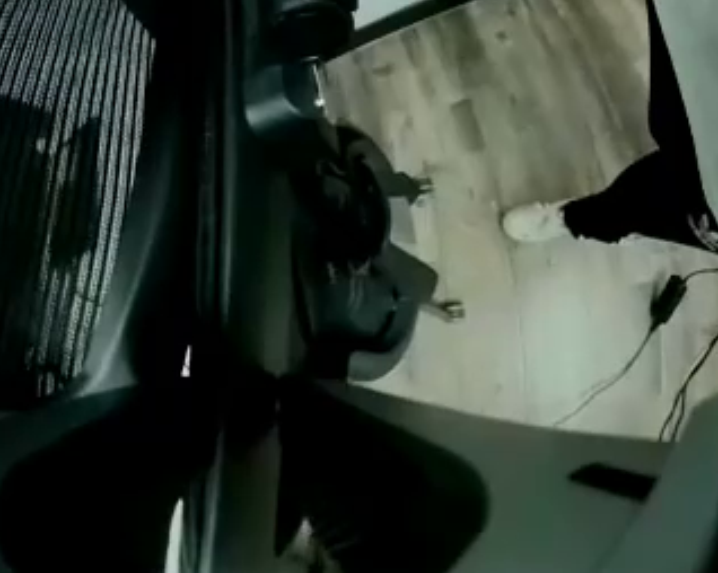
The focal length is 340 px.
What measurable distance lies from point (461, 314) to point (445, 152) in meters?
0.46

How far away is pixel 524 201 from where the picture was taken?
94.2 cm

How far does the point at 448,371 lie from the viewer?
3.360ft

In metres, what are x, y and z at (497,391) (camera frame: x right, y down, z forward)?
(0.382, 0.287, 0.982)

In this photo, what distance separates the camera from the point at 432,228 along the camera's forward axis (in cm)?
102.4

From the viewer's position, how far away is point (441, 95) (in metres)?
0.98

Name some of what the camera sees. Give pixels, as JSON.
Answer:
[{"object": "grey frame rail", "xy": [233, 197]}]

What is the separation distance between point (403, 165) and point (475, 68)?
0.38 m

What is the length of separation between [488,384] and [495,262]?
326 mm

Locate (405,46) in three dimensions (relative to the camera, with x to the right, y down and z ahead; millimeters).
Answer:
(205, -767, 993)

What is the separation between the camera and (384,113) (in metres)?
1.03

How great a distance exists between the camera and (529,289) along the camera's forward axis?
957mm

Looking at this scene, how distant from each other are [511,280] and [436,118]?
0.51 metres

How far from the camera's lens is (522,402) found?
96.0 cm

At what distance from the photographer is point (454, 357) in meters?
1.02
